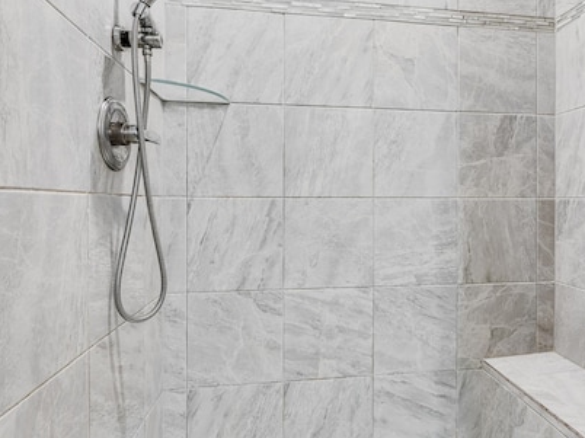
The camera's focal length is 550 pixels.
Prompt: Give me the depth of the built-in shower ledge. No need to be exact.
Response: 1.6 m

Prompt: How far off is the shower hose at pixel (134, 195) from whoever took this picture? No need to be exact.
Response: 1.3 m

